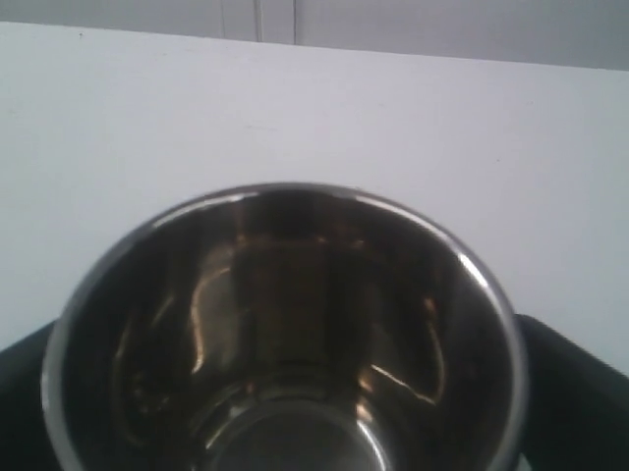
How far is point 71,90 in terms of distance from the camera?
31.5 cm

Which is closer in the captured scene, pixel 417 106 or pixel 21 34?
pixel 417 106

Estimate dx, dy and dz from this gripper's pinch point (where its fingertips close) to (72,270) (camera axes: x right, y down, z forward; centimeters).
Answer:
(-9.3, -1.0, 6.9)

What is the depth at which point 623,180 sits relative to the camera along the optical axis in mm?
241

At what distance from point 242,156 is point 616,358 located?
0.18 meters

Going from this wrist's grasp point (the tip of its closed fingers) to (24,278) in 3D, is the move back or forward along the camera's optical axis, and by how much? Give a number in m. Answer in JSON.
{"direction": "forward", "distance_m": 0.065}

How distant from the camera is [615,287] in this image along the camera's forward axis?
186 mm

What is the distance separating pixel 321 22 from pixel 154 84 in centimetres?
52.9

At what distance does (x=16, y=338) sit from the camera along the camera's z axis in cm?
16.4

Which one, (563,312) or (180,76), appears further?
(180,76)

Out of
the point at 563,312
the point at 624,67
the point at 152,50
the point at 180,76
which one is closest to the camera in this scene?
the point at 563,312

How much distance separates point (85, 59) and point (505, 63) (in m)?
0.31

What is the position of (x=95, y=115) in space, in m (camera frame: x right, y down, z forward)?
(-0.129, -0.059, 0.288)

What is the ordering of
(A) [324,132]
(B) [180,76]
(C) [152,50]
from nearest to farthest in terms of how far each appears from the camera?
(A) [324,132]
(B) [180,76]
(C) [152,50]

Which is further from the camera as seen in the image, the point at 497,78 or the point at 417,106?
the point at 497,78

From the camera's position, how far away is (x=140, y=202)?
0.730 feet

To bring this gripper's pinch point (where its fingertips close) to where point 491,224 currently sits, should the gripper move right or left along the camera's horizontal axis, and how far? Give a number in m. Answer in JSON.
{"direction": "right", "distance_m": 0.079}

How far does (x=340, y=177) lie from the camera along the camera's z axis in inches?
9.49

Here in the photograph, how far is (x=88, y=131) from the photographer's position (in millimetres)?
273

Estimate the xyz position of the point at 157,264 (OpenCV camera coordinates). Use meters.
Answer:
(-0.032, 0.010, 0.099)

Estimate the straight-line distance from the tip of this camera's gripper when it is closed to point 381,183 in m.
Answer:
0.13

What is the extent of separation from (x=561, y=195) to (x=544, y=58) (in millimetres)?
626

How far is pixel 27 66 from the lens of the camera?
34.5 centimetres

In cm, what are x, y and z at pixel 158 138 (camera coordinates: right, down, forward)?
(-8.5, -4.2, 26.8)

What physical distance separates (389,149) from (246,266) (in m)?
0.17

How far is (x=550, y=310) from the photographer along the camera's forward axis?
0.578 feet

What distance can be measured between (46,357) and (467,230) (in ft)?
0.56
